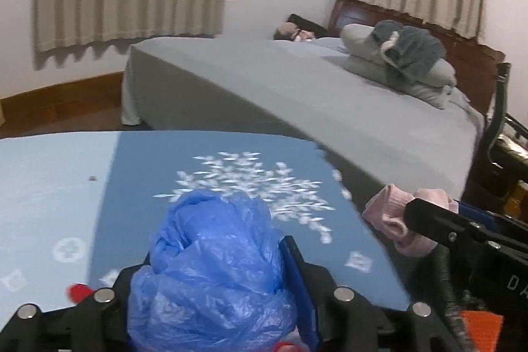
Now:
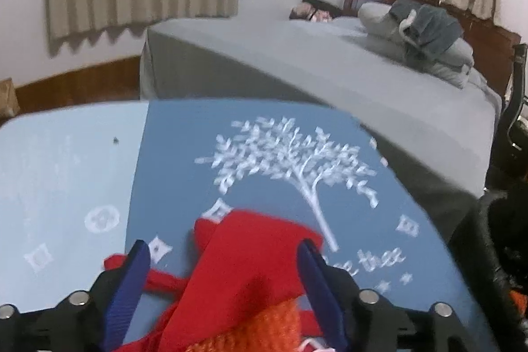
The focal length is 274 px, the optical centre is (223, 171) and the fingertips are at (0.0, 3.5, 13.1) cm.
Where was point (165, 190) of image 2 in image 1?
[126, 225]
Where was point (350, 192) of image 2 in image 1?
[303, 227]
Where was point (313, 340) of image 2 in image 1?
out of view
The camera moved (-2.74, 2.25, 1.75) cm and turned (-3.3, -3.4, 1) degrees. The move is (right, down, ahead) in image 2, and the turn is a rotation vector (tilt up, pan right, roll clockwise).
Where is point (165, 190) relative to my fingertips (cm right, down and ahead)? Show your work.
In image 1: (126, 225)
Lens distortion: too large to triangulate
Depth ≈ 25.6 cm
Right of the camera = (x − centre x) × depth ÷ focal length = (165 − 223) × 25.6 ÷ 274 = -5.4 cm
Down from the camera = (y − centre y) × depth ÷ focal length = (190 − 171) × 25.6 ÷ 274 = 1.8 cm
From the fingertips = (right, down, depth) − fingertips = (-5.4, 1.8, 25.6) − (0.0, 3.5, 13.1) = (-5.4, -1.7, 12.5) cm
Between the fingers? no
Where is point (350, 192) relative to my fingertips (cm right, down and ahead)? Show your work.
In image 1: (303, 227)
Lens distortion: too large to triangulate
Depth ≈ 26.7 cm
Right of the camera ≈ 13.4 cm
Down from the camera ≈ 2.2 cm
From the fingertips = (right, down, depth) − fingertips = (13.4, 2.2, 26.7) − (0.0, 3.5, 13.1) = (13.4, -1.3, 13.6) cm
Between the fingers? no
